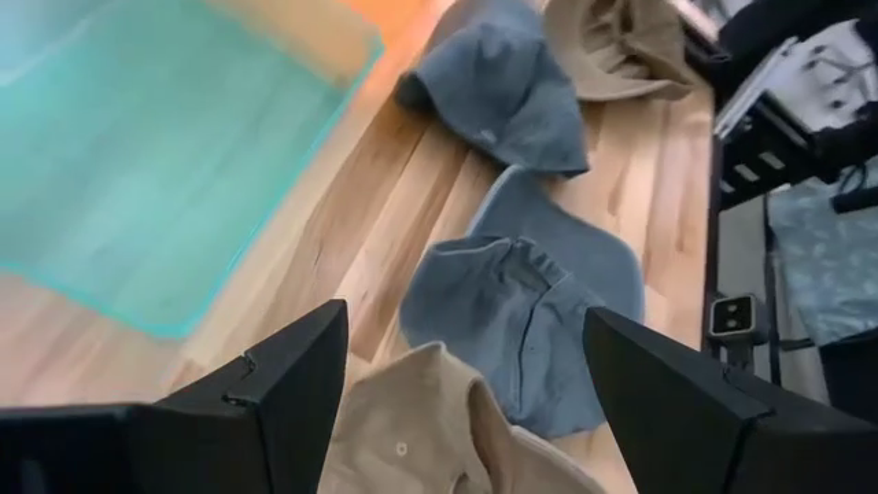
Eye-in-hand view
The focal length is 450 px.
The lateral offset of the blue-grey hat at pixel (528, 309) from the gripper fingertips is 61 mm right.
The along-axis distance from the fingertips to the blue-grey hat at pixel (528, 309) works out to 234 mm.
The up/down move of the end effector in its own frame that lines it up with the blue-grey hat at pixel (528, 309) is 116 mm down.
